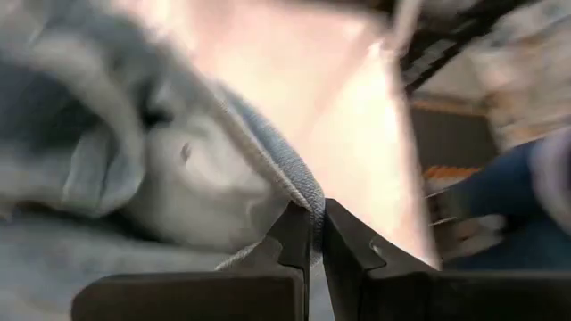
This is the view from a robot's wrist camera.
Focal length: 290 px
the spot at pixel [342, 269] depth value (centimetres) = 7.2
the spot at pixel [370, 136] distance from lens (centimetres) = 50.8
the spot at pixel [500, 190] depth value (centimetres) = 84.8
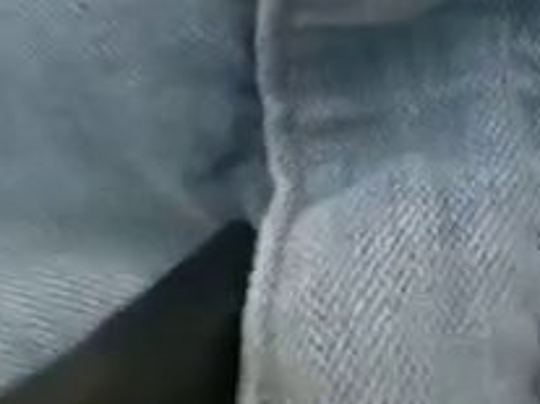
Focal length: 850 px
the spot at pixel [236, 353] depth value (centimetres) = 9.0
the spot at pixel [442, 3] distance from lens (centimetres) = 8.5
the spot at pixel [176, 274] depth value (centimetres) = 8.9
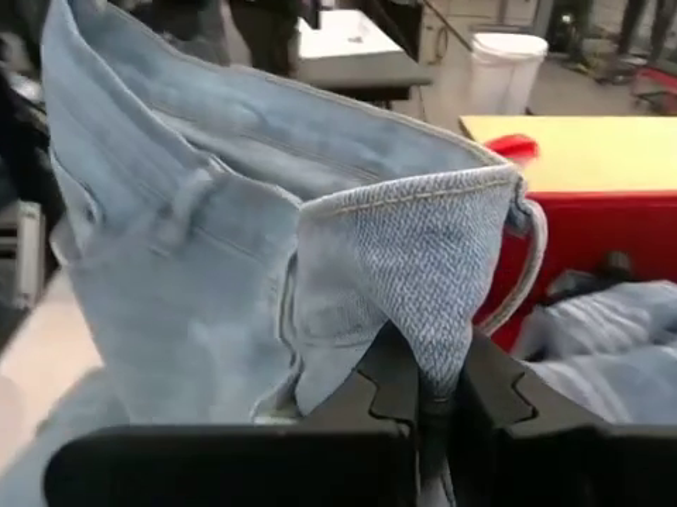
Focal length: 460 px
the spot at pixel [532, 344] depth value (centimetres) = 46.1
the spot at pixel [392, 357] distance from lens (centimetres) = 7.8
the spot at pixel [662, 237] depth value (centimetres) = 52.3
